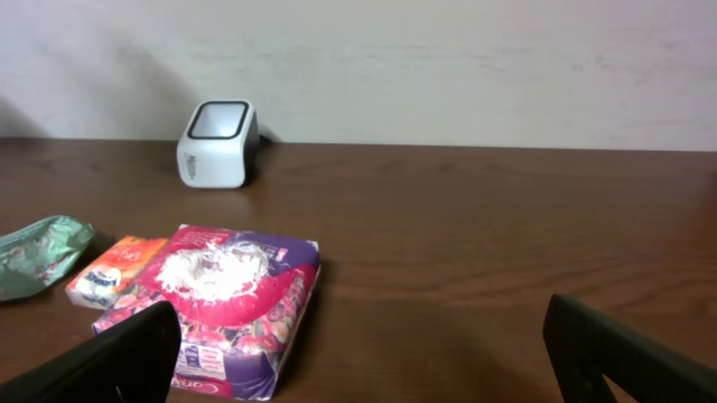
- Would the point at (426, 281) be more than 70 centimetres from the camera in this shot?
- Nope.
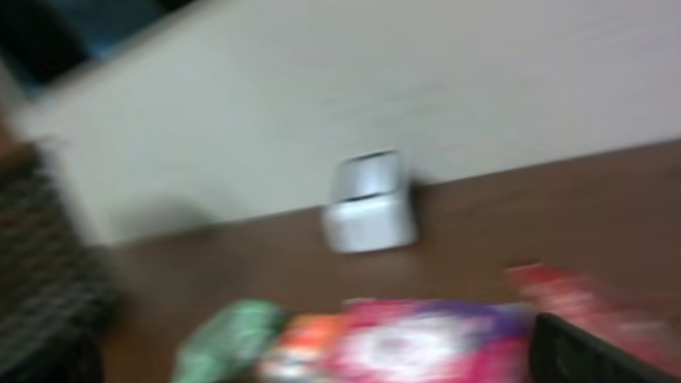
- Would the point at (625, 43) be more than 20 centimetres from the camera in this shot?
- Yep.
